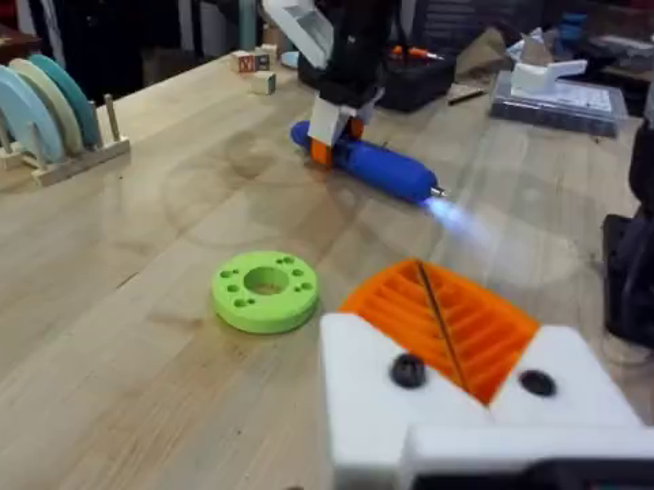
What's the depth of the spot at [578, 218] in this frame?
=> It's roughly 57.7 cm from the lens.
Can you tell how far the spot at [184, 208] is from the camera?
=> Roughly 52.5 cm.
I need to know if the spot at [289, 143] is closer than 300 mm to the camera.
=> Nope
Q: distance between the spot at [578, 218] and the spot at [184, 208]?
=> Approximately 43.9 cm.
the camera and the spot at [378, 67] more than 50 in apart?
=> Nope
